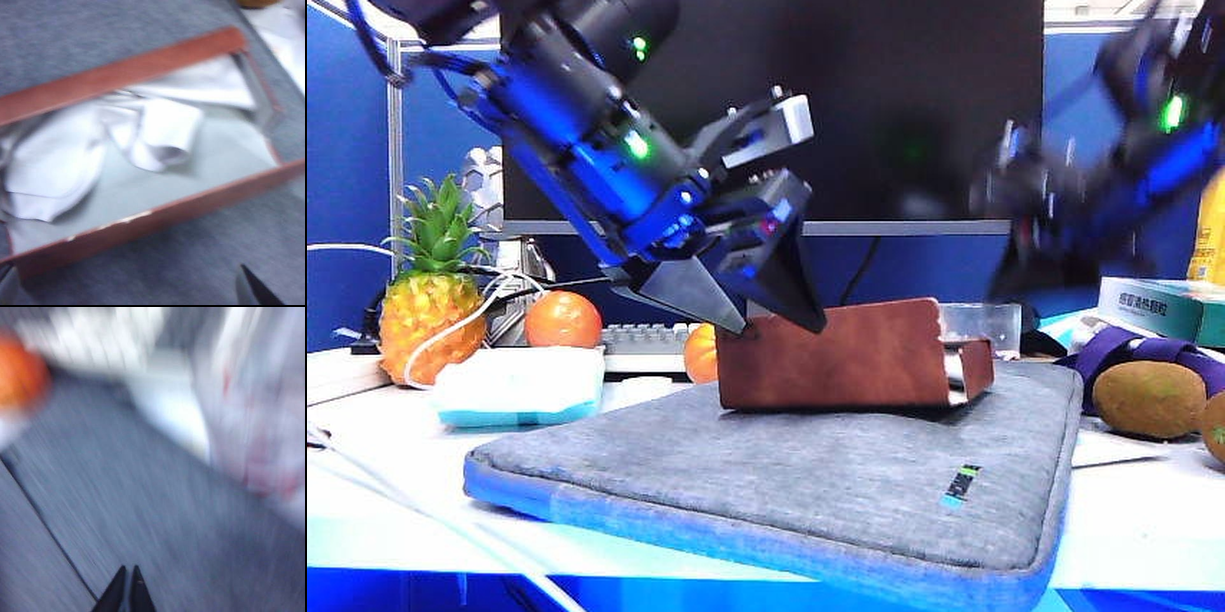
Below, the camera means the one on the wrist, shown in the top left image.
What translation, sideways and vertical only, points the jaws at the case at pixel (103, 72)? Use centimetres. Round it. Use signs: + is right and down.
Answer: (-2, -4)
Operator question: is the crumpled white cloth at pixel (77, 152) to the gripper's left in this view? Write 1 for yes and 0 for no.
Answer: 1
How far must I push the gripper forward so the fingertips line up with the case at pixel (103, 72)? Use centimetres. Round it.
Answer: 9
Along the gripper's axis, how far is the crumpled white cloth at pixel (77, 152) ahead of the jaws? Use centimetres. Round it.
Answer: 7
